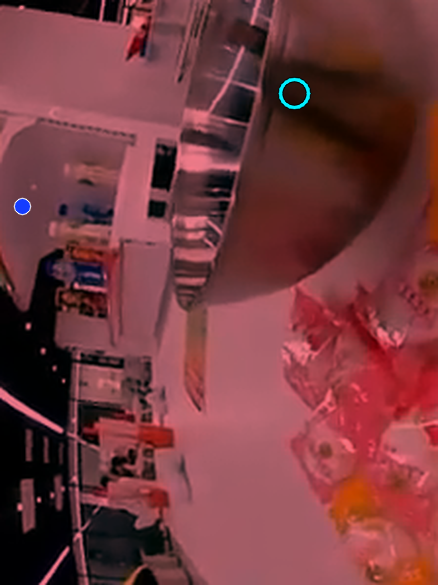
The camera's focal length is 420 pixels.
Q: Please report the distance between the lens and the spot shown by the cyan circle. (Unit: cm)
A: roughly 8.5 centimetres
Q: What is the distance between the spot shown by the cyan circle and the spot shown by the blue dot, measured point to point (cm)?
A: roughly 126.9 centimetres
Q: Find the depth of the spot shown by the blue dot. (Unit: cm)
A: roughly 117.2 centimetres
